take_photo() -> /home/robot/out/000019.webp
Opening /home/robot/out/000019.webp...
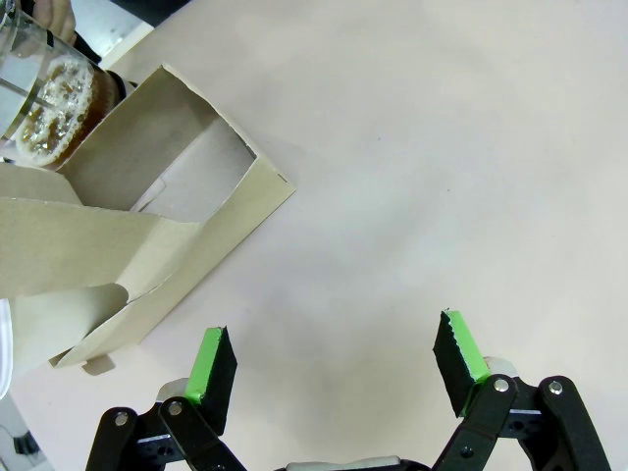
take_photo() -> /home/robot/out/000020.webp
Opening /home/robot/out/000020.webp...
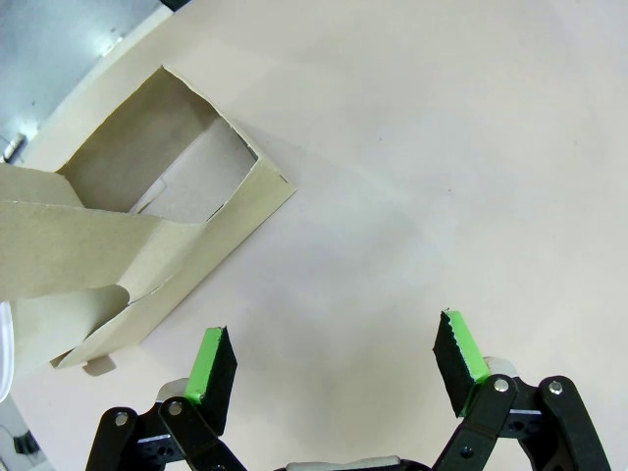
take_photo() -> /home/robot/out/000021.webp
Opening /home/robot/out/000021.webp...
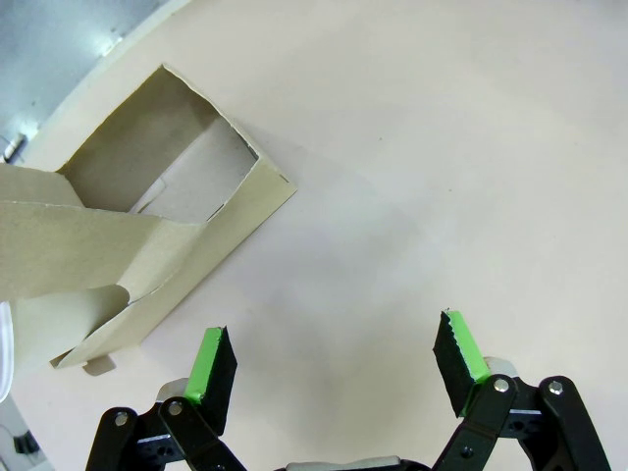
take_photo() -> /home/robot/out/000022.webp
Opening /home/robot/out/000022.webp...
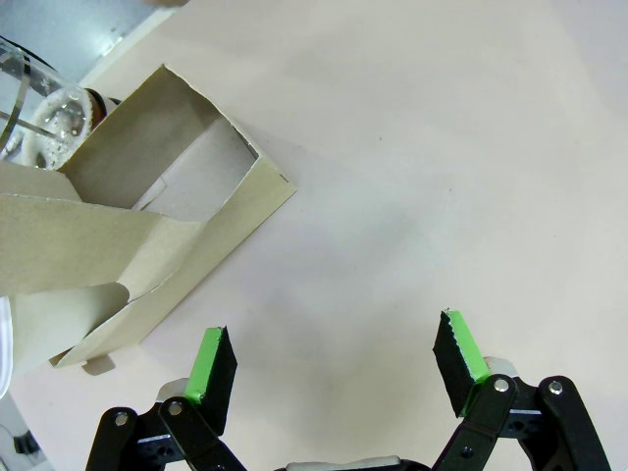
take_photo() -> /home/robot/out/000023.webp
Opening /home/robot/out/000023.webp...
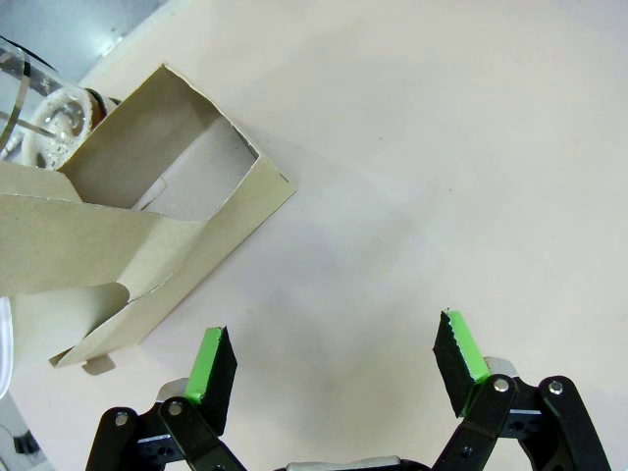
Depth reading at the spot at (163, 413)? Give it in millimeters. 86
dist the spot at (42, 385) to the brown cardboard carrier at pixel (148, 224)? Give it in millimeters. 301
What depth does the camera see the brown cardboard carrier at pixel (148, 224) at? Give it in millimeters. 137
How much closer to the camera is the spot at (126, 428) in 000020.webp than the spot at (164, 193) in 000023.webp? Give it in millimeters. 180
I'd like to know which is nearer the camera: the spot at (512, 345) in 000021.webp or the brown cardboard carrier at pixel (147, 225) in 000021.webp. brown cardboard carrier at pixel (147, 225) in 000021.webp
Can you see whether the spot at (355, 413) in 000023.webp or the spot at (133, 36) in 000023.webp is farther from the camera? spot at (133, 36) in 000023.webp
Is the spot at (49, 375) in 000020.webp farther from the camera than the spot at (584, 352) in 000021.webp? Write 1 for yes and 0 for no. 1
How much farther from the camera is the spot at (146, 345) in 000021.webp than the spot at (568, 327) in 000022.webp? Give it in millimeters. 47
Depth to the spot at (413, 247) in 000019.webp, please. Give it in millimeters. 231
